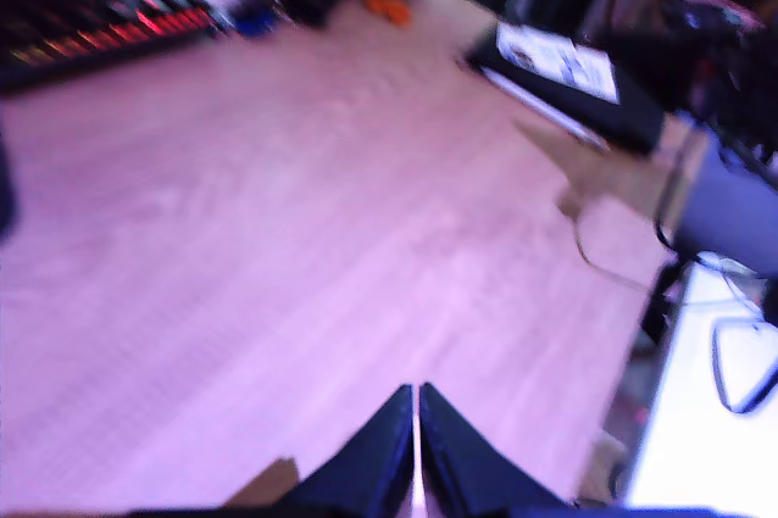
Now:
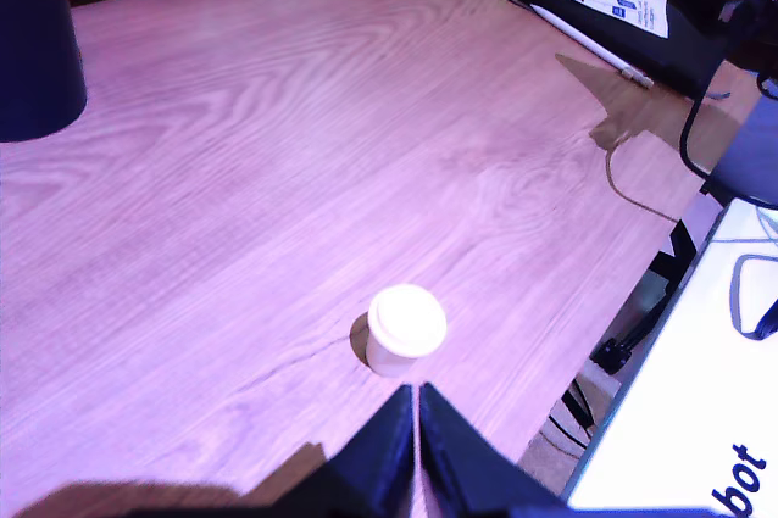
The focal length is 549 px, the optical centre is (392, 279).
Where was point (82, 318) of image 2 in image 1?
[29, 491]
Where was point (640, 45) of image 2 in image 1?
[591, 106]
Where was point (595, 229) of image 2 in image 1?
[575, 308]
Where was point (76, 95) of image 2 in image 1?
[9, 212]
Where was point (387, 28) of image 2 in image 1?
[342, 104]
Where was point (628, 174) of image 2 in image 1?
[598, 244]
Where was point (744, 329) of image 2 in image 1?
[730, 403]
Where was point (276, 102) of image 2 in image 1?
[235, 197]
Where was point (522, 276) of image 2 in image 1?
[511, 370]
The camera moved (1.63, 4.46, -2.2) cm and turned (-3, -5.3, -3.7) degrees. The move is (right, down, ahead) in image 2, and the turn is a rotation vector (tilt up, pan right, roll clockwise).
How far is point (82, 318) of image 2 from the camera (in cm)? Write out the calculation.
Match in image 1: (29, 491)
Lens distortion: small
With the camera's turn undone = (29, 491) rotated by (3, 5.3, 3.7) degrees = (92, 428)
Disparity in y = 428 - 318 = 110 px
Pixels from centre = 428 - 279 = 149 px
Depth = (focal length × move down - pixels from centre × move ahead) / disparity = (549 × 4.46 - 149 × (-2.2)) / 110 = (2448.54 - (-327.8)) / 110 = 2776.34 / 110 = 25.2 cm
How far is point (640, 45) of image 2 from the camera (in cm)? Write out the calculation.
Match in image 1: (591, 106)
Lens distortion: small
With the camera's turn undone = (591, 106) rotated by (3, 5.3, 3.7) degrees = (667, 82)
Disparity in y = 82 - 45 = 37 px
Pixels from centre = 82 - 279 = -197 px
Depth = (focal length × move down - pixels from centre × move ahead) / disparity = (549 × 4.46 - (-197) × (-2.2)) / 37 = (2448.54 - 433.4) / 37 = 2015.14 / 37 = 54.5 cm
